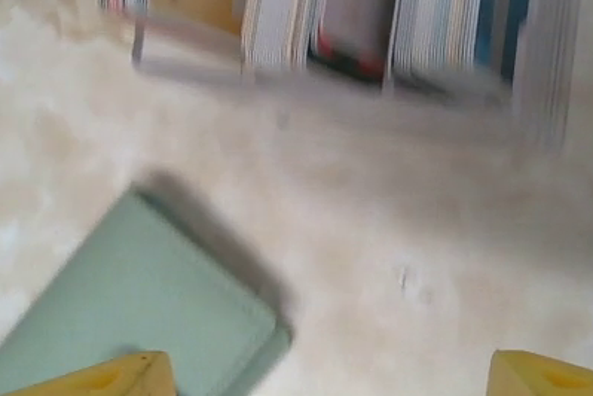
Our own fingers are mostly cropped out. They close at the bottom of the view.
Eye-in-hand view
Straight-line range from the fingertips to the green wallet at (140,286): 124 millimetres.
